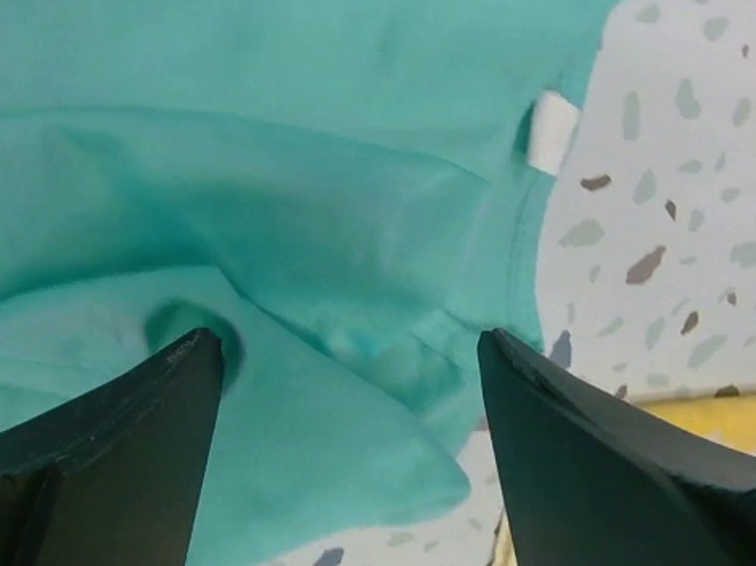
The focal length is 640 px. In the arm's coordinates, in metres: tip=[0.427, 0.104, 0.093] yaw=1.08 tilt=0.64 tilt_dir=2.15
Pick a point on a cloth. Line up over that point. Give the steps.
Cloth: pixel (145, 105)
Spot straight below the gripper: (287, 269)
Offset right in the picture ≈ -0.038 m
Offset up in the picture ≈ 0.050 m
Picture right, in the arm's axes = (cos(yaw), sin(yaw)) = (cos(1.08), sin(1.08)) = (0.471, 0.882)
Picture up, in the arm's axes = (-sin(yaw), cos(yaw)) = (-0.882, 0.471)
Move = offset right · picture right + offset up · picture up = -0.038 · (0.471, 0.882) + 0.050 · (-0.882, 0.471) = (-0.062, -0.010) m
Goal = tip + move = (0.427, 0.104) + (-0.062, -0.010) = (0.365, 0.094) m
Length of the move = √((-0.062)² + (-0.010)²) = 0.063 m
Lined up before moving (within 0.02 m)? 0.063 ≥ 0.02, so no
